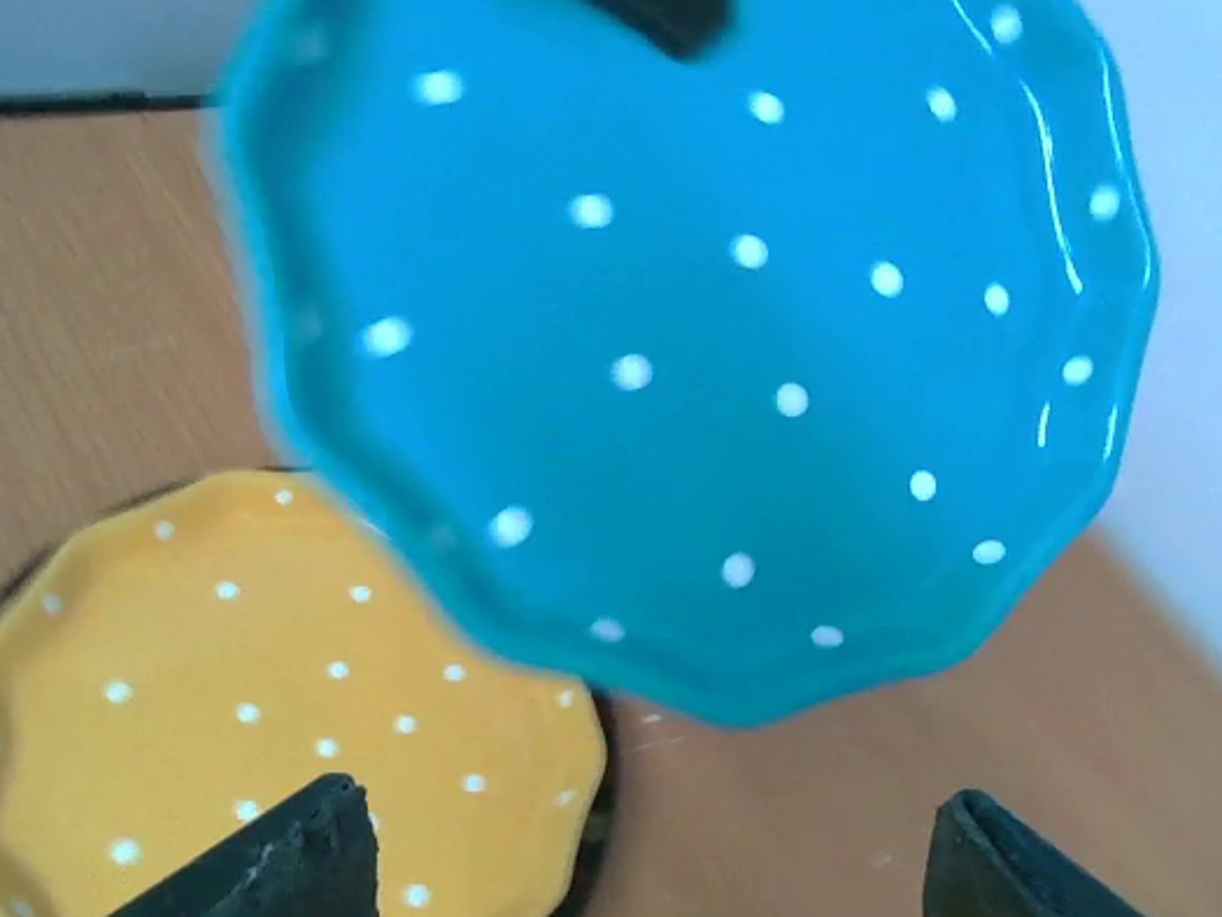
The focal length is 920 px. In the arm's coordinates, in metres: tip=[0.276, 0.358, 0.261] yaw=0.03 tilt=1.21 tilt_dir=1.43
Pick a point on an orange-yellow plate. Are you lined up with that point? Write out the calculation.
Orange-yellow plate: pixel (219, 645)
Spot straight below the gripper: below the image
Gap right in the image ≈ -0.069 m
Gap up in the image ≈ 0.125 m
Image right, in the arm's axes = (cos(yaw), sin(yaw)) = (cos(0.03), sin(0.03)) = (1.000, 0.030)
Image up, in the arm's axes = (-sin(yaw), cos(yaw)) = (-0.030, 1.000)
Move = gap right × image right + gap up × image up = -0.069 × (1.000, 0.030) + 0.125 × (-0.030, 1.000) = (-0.073, 0.123) m
Target = tip + move = (0.276, 0.358) + (-0.073, 0.123) = (0.203, 0.481) m
Length of the move = √((-0.073)² + 0.123²) = 0.143 m
Lined up (within 0.02 m)? 0.143 ≥ 0.02, so no
